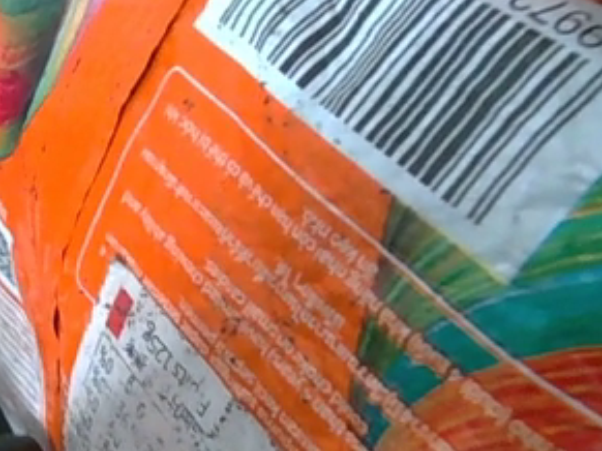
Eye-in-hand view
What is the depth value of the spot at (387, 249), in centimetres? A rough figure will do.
7
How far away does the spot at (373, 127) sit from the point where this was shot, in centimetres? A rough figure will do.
7
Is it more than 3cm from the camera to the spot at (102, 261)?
yes
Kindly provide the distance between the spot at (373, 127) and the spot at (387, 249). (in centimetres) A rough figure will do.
1
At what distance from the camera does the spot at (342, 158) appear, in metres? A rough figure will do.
0.07
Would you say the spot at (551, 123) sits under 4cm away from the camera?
no
